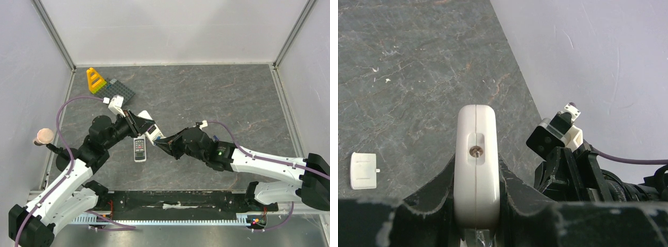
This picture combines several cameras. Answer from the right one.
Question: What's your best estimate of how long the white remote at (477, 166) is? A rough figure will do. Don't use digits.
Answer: five centimetres

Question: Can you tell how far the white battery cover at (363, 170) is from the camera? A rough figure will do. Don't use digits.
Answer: thirty-one centimetres

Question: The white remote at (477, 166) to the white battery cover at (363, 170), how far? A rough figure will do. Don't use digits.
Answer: twenty-eight centimetres

